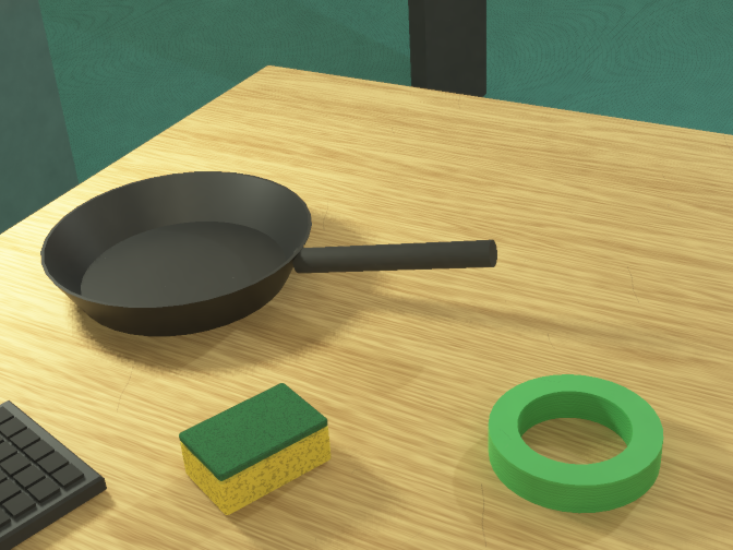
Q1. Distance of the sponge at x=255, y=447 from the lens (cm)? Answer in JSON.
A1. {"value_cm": 72}

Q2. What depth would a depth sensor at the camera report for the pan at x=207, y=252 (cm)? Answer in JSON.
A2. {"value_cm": 101}

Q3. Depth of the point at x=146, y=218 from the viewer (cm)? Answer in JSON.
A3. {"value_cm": 105}

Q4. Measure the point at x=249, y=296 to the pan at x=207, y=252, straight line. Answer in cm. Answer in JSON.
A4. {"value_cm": 13}

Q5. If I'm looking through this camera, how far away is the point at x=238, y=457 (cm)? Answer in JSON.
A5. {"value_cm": 71}

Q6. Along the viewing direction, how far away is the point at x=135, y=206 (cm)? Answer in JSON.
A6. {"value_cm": 104}

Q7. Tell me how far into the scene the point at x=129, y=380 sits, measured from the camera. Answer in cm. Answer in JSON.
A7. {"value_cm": 85}

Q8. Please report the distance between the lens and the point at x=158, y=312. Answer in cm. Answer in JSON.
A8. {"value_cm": 86}

